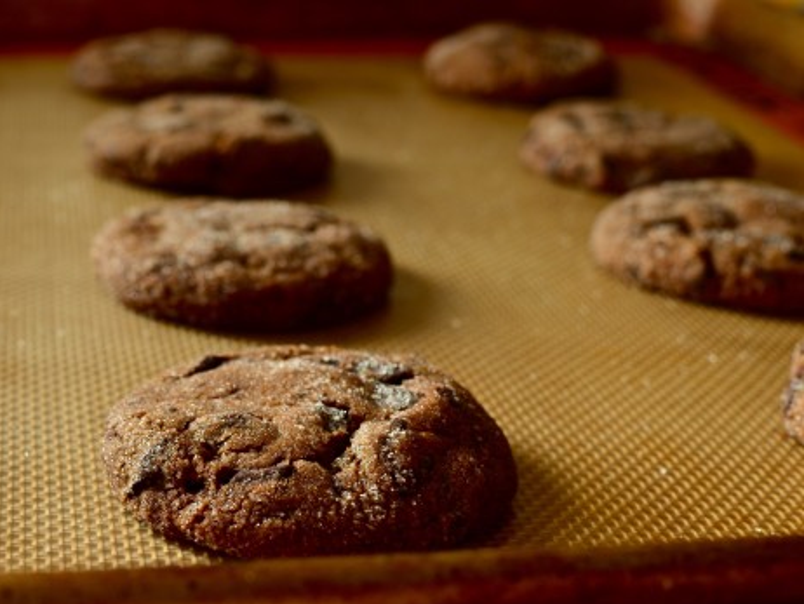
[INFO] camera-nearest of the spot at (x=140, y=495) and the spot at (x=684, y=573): The spot at (x=684, y=573).
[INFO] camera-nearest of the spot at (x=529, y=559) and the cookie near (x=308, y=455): The spot at (x=529, y=559).
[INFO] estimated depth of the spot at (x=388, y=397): 34 centimeters.
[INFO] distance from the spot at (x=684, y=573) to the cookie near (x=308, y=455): 8 centimeters.
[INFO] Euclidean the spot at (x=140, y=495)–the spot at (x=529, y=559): 9 centimeters.
